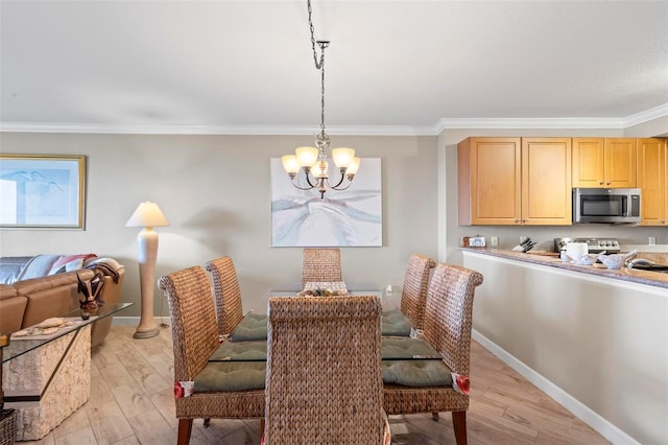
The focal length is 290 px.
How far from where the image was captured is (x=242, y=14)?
1751 mm

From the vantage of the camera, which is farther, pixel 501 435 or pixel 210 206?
pixel 210 206

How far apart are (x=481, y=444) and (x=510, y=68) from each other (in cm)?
264

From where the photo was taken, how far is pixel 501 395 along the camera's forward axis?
215 cm

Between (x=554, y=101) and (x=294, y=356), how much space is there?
353 cm

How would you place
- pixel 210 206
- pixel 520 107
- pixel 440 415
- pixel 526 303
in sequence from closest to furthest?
1. pixel 440 415
2. pixel 526 303
3. pixel 520 107
4. pixel 210 206

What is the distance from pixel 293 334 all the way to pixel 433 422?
1523mm

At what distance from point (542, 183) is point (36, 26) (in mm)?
4527

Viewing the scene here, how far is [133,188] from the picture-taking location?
3.65 metres

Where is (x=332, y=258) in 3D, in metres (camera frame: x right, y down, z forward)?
(-0.02, 0.35, 2.86)

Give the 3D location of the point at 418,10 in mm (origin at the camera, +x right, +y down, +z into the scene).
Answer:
(491, -1236, 1721)

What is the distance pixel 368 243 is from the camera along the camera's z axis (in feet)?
12.0

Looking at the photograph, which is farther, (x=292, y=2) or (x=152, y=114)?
(x=152, y=114)

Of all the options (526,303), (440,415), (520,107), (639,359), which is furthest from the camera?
(520,107)

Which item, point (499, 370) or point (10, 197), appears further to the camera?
point (10, 197)

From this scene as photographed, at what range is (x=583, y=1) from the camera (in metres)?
1.67

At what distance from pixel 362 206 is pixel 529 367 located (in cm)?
224

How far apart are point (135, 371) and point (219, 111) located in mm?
2616

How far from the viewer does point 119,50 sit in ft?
6.91

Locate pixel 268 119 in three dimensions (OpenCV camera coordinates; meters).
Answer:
(-0.76, -1.20, 3.45)

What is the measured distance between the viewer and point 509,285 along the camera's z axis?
8.59 ft

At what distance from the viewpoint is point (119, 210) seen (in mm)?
3652

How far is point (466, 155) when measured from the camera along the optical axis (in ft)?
11.0
